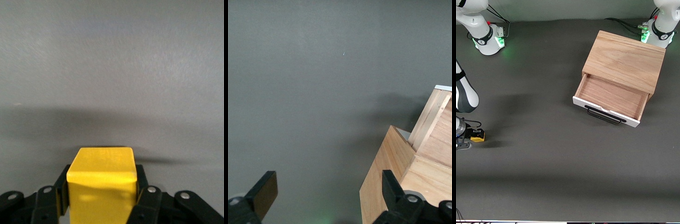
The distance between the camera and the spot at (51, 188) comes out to 11.8 centimetres.
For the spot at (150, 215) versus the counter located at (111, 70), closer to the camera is the spot at (150, 215).
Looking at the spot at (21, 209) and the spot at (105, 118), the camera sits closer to the spot at (21, 209).
